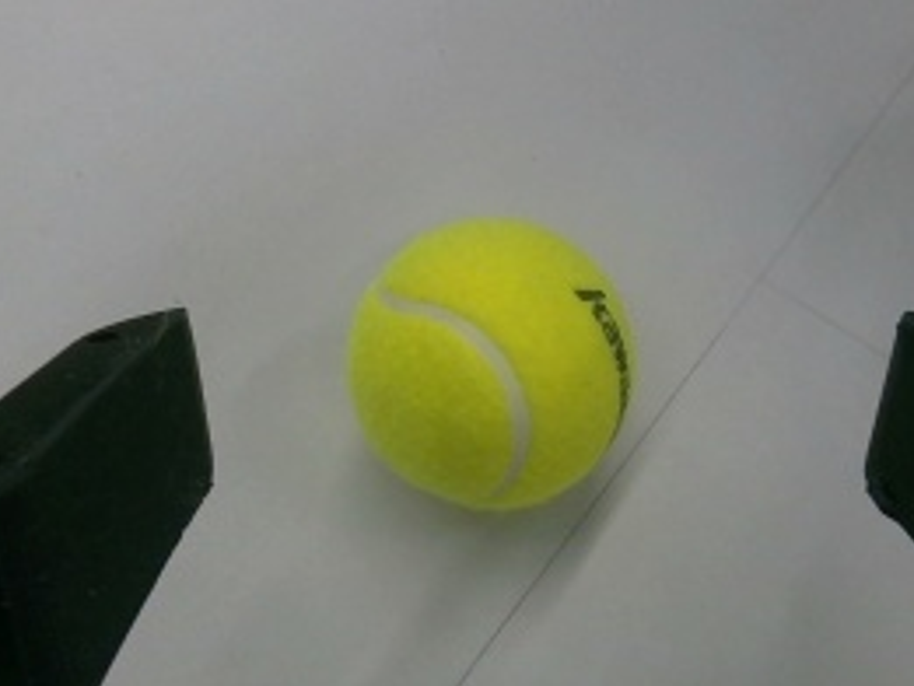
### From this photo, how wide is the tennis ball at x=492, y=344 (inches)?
About 2.4 in across.

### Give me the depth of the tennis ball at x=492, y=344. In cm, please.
The camera is 14.6 cm from the tennis ball at x=492, y=344.

